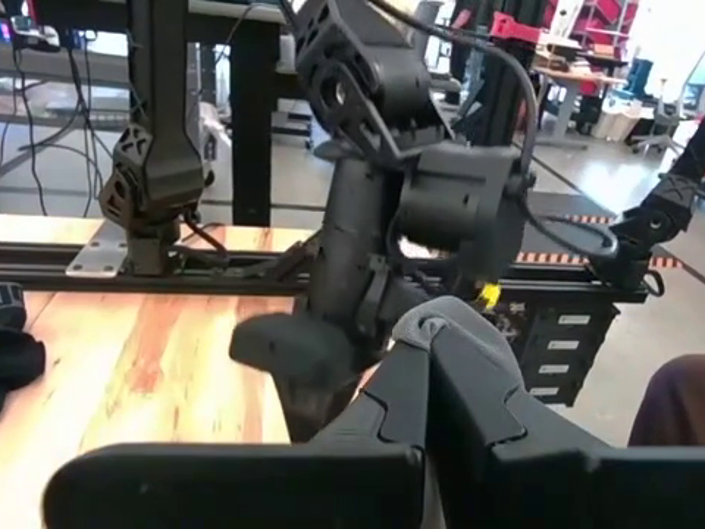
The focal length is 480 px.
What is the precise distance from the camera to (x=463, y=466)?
0.237 ft

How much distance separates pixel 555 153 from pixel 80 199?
3.80 m

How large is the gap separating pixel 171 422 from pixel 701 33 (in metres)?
4.95

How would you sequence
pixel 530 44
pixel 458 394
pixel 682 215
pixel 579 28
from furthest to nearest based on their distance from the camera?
pixel 579 28
pixel 682 215
pixel 530 44
pixel 458 394

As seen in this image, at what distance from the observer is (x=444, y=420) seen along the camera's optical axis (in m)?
0.08

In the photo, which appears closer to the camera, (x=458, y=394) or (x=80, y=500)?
(x=80, y=500)

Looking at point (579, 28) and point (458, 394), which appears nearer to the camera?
point (458, 394)

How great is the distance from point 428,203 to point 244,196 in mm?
775

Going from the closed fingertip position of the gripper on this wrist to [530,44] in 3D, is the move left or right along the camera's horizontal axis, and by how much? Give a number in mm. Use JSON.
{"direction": "right", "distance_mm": 160}

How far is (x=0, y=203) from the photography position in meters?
2.12

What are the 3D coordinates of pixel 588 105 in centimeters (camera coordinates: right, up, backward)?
(238.4, 161.1, -464.7)

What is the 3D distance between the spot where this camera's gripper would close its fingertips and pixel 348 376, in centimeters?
18.5

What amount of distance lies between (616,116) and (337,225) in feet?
17.20

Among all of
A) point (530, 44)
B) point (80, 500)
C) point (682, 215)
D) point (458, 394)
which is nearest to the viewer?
point (80, 500)

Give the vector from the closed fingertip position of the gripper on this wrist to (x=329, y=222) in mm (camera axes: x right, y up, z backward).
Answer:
(-32, 48, -211)

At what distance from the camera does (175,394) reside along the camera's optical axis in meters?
0.42

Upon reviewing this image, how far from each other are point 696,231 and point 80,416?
370.9 cm

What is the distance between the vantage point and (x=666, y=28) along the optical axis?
157.09 inches

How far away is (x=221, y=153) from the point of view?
8.421ft

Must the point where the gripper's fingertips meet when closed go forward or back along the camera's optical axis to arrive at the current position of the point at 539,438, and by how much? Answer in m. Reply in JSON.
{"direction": "back", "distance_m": 0.051}

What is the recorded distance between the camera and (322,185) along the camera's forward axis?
2781mm

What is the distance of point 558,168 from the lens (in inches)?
152.21

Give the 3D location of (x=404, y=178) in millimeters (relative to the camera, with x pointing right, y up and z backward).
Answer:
(32, 52, -291)

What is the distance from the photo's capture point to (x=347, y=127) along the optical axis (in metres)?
0.29

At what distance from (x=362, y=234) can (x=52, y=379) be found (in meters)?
0.31

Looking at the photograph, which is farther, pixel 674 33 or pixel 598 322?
pixel 674 33

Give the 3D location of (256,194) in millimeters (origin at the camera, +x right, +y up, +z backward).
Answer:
(-196, 143, -998)
